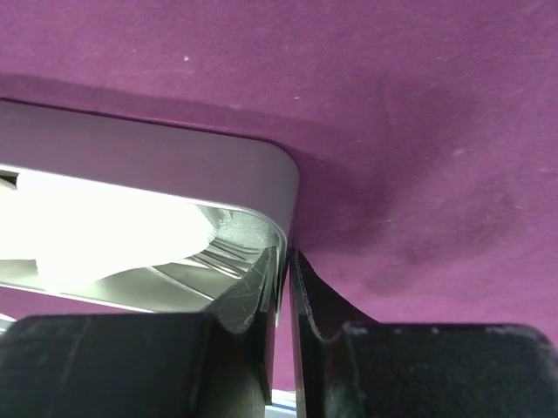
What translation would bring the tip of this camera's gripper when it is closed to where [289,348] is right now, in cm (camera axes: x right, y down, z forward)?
(0.4, 8.1, 10.1)

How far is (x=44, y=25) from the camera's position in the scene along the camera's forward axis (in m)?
0.089

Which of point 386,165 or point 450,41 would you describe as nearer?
point 450,41

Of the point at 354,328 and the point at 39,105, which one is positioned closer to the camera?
the point at 354,328

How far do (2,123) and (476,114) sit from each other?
0.453 feet

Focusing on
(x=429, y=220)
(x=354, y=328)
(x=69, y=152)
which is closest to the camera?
(x=354, y=328)

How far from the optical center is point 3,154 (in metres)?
0.096

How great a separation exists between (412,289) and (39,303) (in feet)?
0.945

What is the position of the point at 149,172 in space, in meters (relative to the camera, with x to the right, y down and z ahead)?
(-0.038, -0.012, 0.095)

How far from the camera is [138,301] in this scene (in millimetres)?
165

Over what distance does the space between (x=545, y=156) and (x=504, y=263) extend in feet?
0.176

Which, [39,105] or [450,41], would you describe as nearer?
[450,41]

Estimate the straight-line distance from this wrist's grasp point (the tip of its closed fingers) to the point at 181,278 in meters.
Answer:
0.054

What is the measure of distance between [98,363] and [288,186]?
0.079 m

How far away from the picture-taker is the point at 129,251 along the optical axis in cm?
13.1

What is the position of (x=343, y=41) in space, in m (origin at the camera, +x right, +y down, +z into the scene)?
(0.013, -0.040, 0.079)

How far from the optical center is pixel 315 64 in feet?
0.277

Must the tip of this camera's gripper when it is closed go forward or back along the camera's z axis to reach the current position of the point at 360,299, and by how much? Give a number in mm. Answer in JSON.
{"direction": "forward", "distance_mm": 24}

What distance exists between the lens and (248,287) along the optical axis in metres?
0.098

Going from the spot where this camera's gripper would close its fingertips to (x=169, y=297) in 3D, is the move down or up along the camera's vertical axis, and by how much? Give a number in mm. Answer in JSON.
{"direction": "down", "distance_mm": 22}

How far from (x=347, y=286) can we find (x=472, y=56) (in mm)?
115

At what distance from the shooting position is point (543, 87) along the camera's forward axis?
0.079 m

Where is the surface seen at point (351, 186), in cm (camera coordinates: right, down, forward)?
(2.2, -0.9, 11.4)

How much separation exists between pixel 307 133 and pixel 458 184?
0.162 ft

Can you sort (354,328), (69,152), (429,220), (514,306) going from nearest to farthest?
(354,328) < (69,152) < (429,220) < (514,306)

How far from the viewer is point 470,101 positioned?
85 mm

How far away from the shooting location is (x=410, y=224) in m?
0.123
